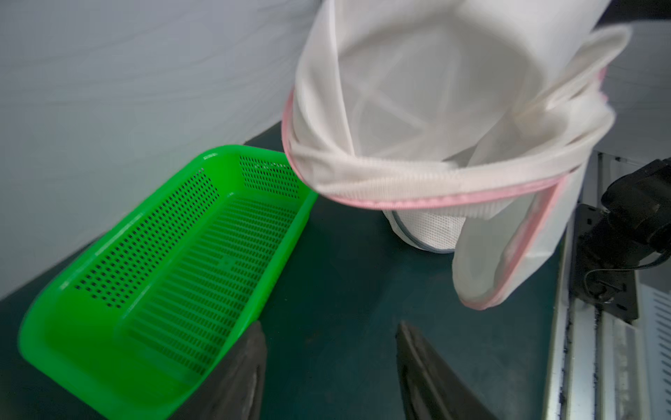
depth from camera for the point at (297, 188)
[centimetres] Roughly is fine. 46
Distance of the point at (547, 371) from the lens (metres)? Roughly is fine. 0.29
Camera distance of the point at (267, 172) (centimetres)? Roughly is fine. 47
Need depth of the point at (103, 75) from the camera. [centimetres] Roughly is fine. 40
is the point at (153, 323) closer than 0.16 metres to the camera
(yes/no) No
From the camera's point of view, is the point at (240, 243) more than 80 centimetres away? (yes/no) No
